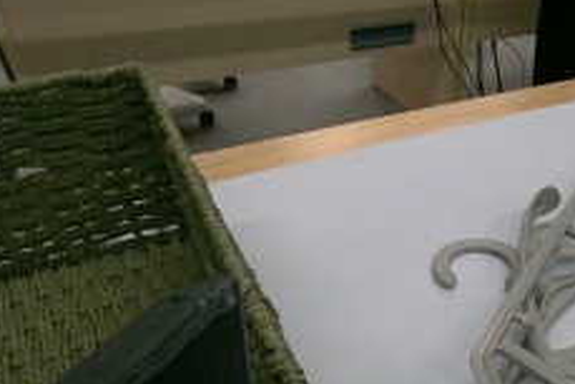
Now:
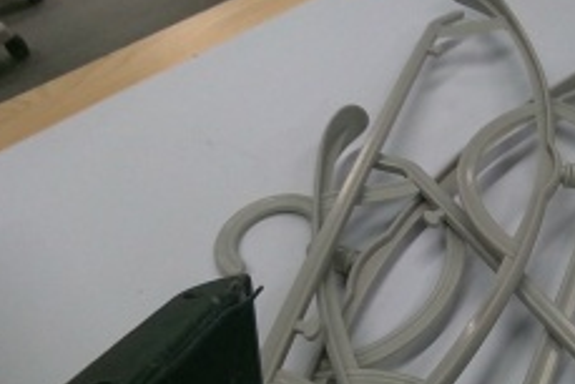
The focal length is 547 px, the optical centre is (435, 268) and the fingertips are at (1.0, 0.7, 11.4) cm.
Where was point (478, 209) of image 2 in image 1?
out of view
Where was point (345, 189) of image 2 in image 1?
[546, 242]
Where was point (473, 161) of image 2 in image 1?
out of view
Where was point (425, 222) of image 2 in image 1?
out of view
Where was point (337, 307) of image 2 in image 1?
[537, 316]
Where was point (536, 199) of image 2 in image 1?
out of view
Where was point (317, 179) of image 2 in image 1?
[523, 230]
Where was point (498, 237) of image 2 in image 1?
out of view
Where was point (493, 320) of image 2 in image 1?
out of view
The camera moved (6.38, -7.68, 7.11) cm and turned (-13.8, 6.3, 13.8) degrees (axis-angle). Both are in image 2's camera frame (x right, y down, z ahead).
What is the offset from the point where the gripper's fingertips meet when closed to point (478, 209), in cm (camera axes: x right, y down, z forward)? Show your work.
Same point in image 1: out of view, so can't triangulate
Depth ≈ 26.6 cm
Right of the camera = (x - centre x) × depth / focal length = (478 - 435) × 26.6 / 547 = 2.1 cm
Down from the camera = (y - centre y) × depth / focal length = (209 - 268) × 26.6 / 547 = -2.9 cm
From the fingertips = (right, down, depth) - fingertips = (2.1, -2.9, 26.6) - (1.0, 0.7, 11.4) = (1.1, -3.6, 15.2) cm
Between the fingers? no
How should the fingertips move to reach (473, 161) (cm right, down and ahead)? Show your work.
Same point in image 1: out of view, so can't triangulate
Depth ≈ 29.8 cm
Right of the camera = (x - centre x) × depth / focal length = (473 - 435) × 29.8 / 547 = 2.1 cm
Down from the camera = (y - centre y) × depth / focal length = (161 - 268) × 29.8 / 547 = -5.8 cm
From the fingertips = (right, down, depth) - fingertips = (2.1, -5.8, 29.8) - (1.0, 0.7, 11.4) = (1.1, -6.5, 18.4) cm
Between the fingers? no
